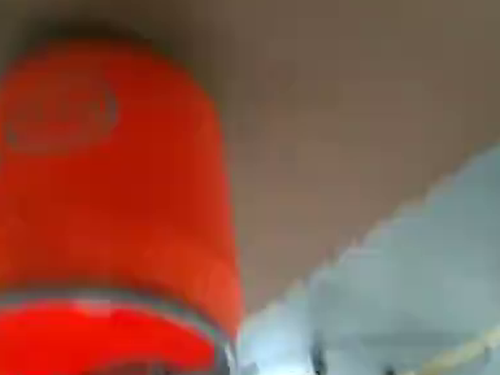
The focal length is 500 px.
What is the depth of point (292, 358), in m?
2.276
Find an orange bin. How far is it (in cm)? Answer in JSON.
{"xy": [85, 261], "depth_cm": 21.3}
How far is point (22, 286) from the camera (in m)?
0.207
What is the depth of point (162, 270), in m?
0.225
